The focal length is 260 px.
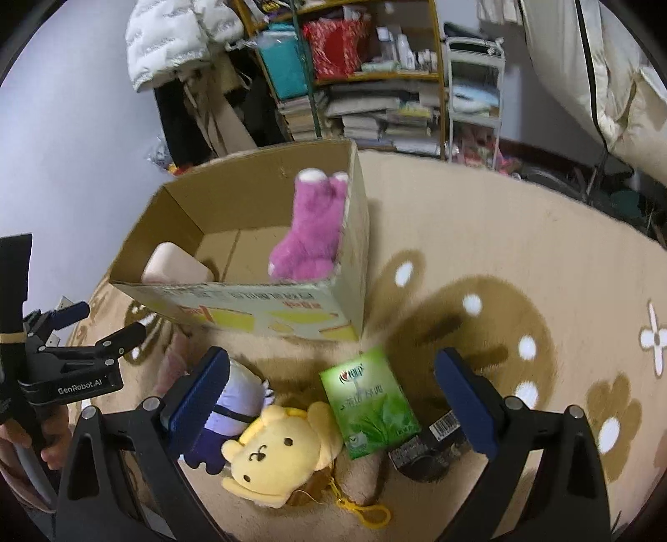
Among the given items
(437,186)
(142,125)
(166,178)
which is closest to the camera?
(437,186)

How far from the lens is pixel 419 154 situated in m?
0.925

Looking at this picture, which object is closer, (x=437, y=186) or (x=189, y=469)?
(x=189, y=469)

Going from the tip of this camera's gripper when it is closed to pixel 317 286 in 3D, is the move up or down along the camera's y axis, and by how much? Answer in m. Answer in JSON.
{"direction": "up", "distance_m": 0.031}

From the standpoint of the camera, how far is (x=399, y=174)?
33.9 cm

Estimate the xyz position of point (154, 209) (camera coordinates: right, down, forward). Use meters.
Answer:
(-0.215, -0.081, 0.248)

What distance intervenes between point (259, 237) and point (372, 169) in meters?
0.196

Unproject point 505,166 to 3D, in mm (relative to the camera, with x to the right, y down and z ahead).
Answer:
(745, -475, 849)

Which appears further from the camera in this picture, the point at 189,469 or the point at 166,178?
the point at 166,178

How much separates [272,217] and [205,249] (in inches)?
4.52

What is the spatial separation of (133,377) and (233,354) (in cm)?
17.8

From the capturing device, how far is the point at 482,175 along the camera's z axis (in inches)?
12.21

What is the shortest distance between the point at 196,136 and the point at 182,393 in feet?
3.929

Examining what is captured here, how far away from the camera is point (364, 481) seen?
15.3cm

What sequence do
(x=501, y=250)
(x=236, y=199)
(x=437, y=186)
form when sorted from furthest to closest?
(x=437, y=186)
(x=236, y=199)
(x=501, y=250)

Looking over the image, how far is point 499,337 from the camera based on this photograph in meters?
0.188

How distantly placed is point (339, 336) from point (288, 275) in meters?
0.065

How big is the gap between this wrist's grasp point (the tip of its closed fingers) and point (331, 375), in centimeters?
6.7

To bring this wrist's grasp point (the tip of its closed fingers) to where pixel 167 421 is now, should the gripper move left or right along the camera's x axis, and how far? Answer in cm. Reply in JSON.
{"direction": "left", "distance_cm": 5.1}

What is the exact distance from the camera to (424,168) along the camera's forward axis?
339 millimetres

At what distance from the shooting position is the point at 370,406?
0.161m

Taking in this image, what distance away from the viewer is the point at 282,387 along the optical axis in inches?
8.41

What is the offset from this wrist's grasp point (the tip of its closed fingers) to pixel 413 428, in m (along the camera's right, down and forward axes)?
(0.053, 0.066, 0.016)

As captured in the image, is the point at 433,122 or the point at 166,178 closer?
the point at 433,122

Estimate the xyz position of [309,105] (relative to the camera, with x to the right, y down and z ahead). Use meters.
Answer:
(-0.088, -0.669, 0.845)

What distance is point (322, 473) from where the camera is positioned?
154mm

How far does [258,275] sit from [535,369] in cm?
29.8
